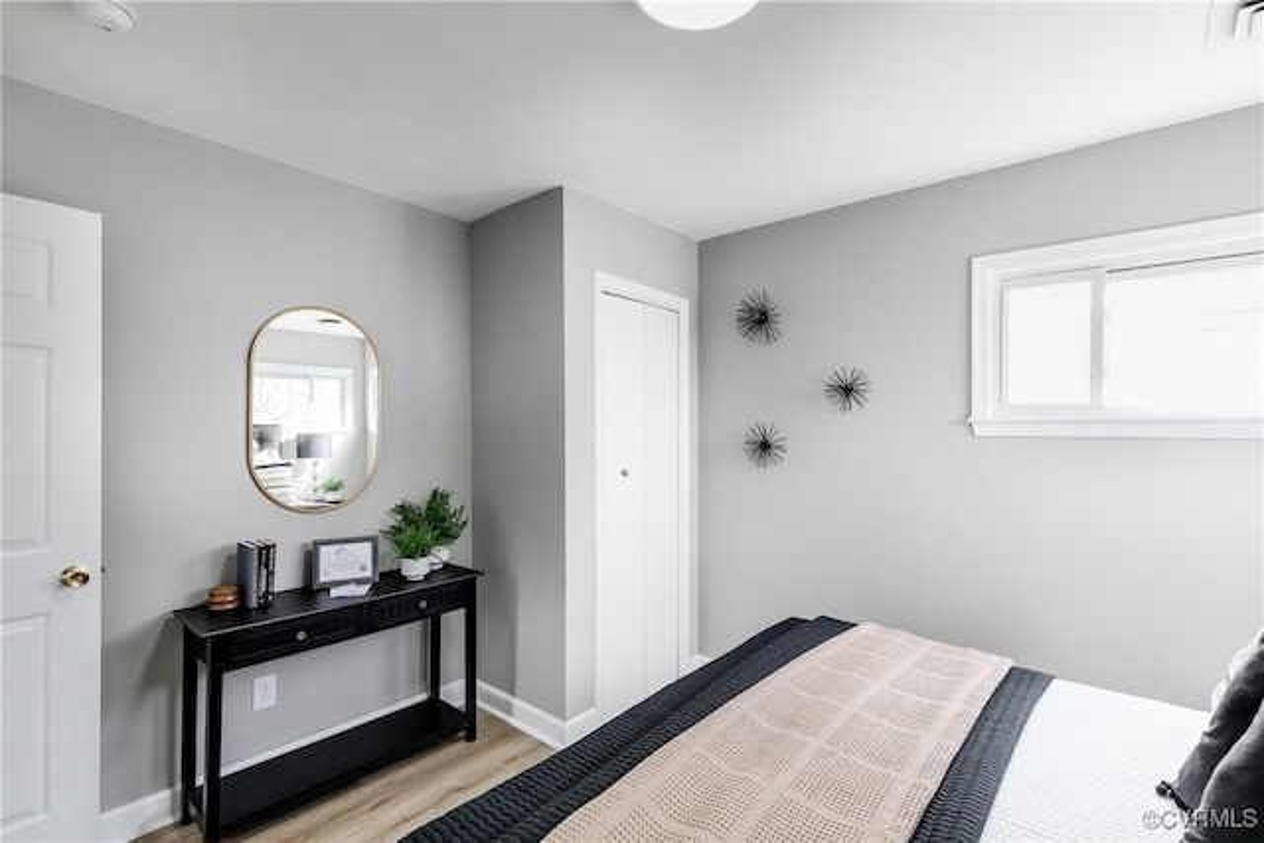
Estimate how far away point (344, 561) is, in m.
2.506
